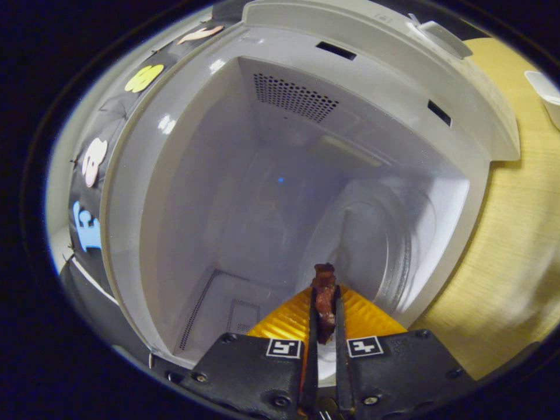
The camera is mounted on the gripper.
Please tell me the depth of pixel 354,300 as seen from the camera. Round it. Tell me briefly.
The camera is separated from pixel 354,300 by 11 cm.
State how much farther from the camera pixel 272,211 is than pixel 282,325. Round it. Tell me briefly.
The front-to-back separation from pixel 282,325 back to pixel 272,211 is 27 cm.
Looking at this photo, would you say pixel 383,317 is nearer to the camera than pixel 288,188?
Yes.
Depth comparison between pixel 334,291 and pixel 384,345: which is farther? Tell me briefly.
Between pixel 334,291 and pixel 384,345, the object deeper in the scene is pixel 334,291.
I need the actual distance from pixel 384,345 to pixel 272,211, not the on-screen one. Round it. Tell me briefly.
The estimated distance from pixel 272,211 to pixel 384,345 is 31 cm.
How long would a straight line from pixel 282,325 to pixel 383,317 be? Round it. Tell me briefly.
A straight line from pixel 282,325 to pixel 383,317 would be 6 cm long.
